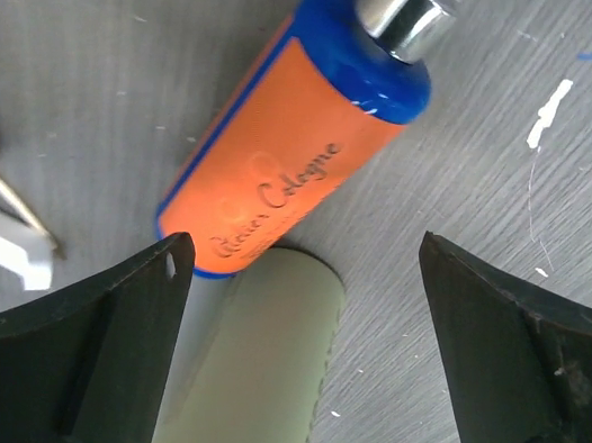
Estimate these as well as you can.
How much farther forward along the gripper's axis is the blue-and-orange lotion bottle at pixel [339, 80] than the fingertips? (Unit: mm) Estimated 29 mm.
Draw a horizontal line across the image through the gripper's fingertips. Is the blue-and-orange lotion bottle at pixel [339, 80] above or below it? The blue-and-orange lotion bottle at pixel [339, 80] appears above the gripper's fingertips in the image.
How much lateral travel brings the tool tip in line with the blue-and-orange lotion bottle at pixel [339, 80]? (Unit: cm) It comes to 1.0 cm to the right.
